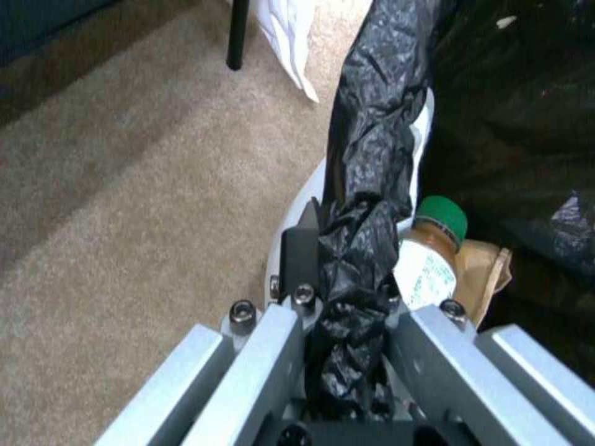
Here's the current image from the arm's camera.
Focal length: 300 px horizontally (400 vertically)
**Work out how far the spot at (239, 267) is from the camera's viewpoint. No need to be exact.**
about 401 millimetres

**Please give distance of the spot at (281, 137) from the spot at (160, 118). No need to be exact.**
about 182 millimetres

**Which one is deeper in the image, the spot at (550, 326) or the spot at (39, 57)?**
the spot at (39, 57)

**How far away does the spot at (281, 137) sit from the point where this was shot? No need to be exact.**
about 494 millimetres

**For this image, determine the depth of the spot at (125, 172). No need to be exact.**
about 396 millimetres

**Determine whether the spot at (157, 124) is positioned at a distance of less than 900 millimetres from the camera.**
yes

**how far is the spot at (550, 326) from the spot at (157, 124) in real life
No need to be exact.**
about 470 millimetres

